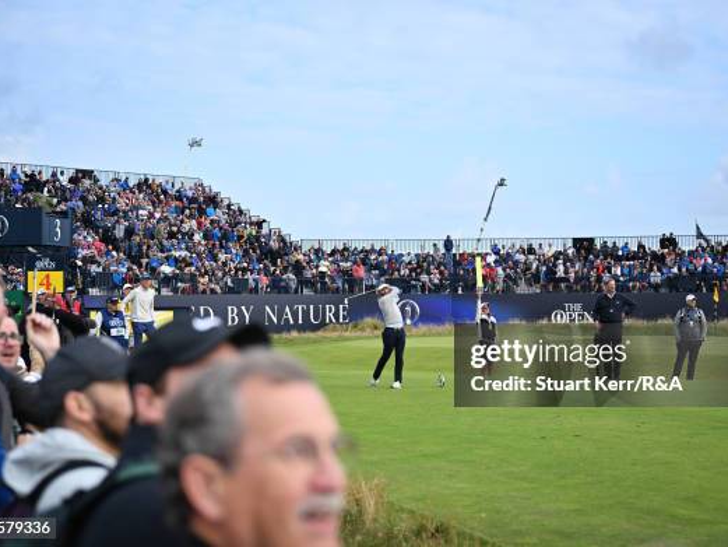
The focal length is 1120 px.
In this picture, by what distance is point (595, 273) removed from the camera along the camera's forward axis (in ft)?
174

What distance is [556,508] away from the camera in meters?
10.8

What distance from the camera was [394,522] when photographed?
32.7ft

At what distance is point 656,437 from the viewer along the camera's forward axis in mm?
16108

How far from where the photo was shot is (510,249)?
5954 cm

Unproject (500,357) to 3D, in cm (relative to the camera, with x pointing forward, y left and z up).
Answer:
(2231, -273, -167)

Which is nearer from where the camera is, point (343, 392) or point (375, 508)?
point (375, 508)

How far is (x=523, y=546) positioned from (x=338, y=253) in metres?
49.9

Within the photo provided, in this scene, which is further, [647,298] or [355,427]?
[647,298]

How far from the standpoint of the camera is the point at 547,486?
39.4ft

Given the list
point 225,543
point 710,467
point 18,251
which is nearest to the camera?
point 225,543

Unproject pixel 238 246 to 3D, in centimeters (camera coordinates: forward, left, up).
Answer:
(5614, 628, 133)

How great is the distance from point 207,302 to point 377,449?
3111 centimetres

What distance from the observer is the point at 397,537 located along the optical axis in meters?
9.61

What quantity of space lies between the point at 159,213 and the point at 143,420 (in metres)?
53.4

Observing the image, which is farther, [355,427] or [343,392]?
[343,392]

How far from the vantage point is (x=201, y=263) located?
50715 mm

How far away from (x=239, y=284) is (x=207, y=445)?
4637 centimetres

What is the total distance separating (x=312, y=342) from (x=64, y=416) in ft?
124

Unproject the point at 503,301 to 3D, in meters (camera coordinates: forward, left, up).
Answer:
(50.30, -6.27, -1.26)

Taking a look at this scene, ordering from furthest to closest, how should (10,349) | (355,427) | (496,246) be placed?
(496,246) → (355,427) → (10,349)

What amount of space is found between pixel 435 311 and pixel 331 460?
1869 inches

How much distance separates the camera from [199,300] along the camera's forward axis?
44.7 m
